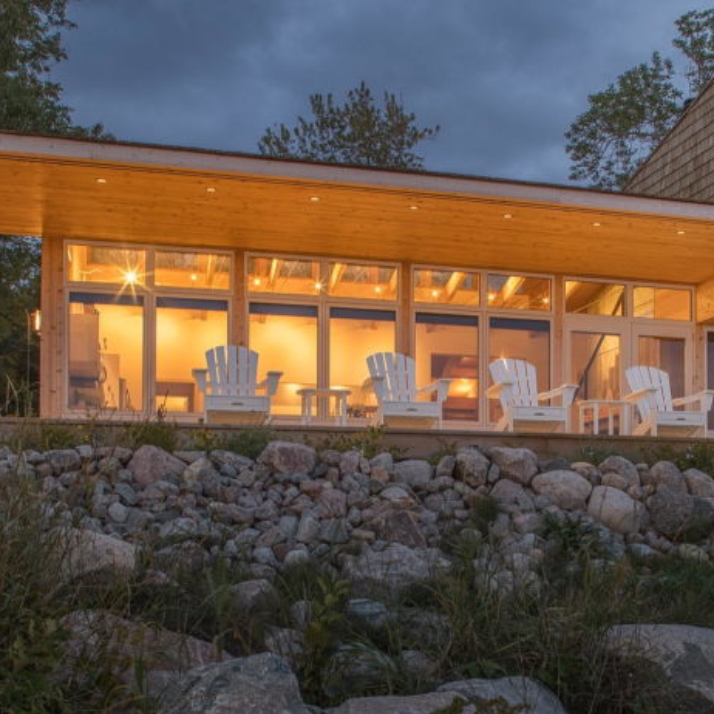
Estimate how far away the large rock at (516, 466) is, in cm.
518.8
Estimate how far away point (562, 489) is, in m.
5.01
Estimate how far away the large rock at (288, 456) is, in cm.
493.8
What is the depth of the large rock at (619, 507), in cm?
486.7
